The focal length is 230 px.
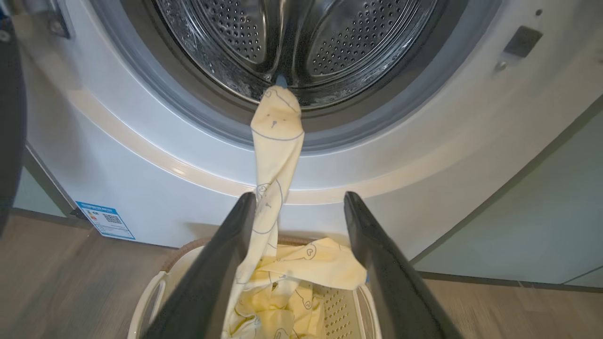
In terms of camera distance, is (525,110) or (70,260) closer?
(525,110)

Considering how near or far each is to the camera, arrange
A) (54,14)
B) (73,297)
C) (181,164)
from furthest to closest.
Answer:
1. (73,297)
2. (181,164)
3. (54,14)

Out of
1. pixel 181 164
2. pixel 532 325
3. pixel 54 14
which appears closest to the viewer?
pixel 54 14

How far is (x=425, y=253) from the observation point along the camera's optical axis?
402 millimetres

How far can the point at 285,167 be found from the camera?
263 millimetres

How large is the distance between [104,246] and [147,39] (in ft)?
1.535

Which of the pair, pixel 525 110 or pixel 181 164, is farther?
pixel 181 164

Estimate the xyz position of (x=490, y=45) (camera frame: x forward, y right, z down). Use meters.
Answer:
(0.182, 0.158, -0.099)

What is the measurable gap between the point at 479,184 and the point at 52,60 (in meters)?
0.476

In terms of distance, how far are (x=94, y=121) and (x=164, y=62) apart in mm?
107

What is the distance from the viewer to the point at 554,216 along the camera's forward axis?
31.4 centimetres

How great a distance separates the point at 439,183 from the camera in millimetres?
275

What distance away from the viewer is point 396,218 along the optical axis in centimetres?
33.1

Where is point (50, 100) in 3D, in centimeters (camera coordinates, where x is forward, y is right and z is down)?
(22.6, -26.2, -6.8)

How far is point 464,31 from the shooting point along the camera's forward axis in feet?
0.578

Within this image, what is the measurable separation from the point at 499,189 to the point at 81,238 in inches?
29.49

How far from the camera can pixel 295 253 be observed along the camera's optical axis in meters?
0.356

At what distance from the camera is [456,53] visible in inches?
7.40

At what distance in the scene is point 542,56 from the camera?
0.179 m

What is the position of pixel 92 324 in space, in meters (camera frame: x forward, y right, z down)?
(0.366, -0.352, 0.270)

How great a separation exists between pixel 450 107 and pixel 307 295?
347 millimetres

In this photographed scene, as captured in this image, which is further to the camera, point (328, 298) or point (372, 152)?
point (328, 298)

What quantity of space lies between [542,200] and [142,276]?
2.182 feet
